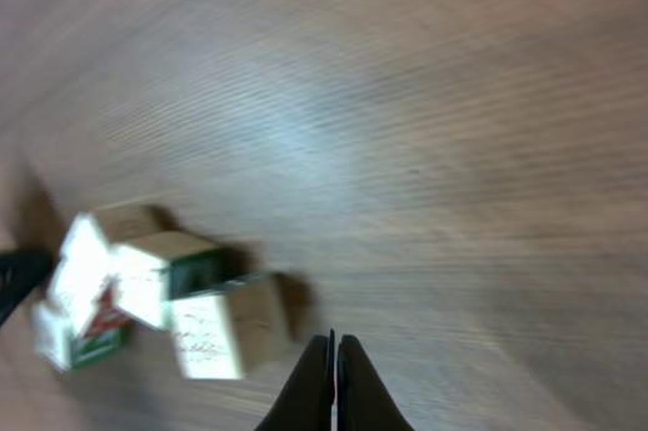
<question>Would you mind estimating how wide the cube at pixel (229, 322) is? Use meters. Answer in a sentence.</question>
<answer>To grasp the cube at pixel (229, 322), the gripper must open about 0.041 m.</answer>
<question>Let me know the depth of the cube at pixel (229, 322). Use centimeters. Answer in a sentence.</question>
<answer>From the lens, the cube at pixel (229, 322) is about 13.7 cm away.</answer>
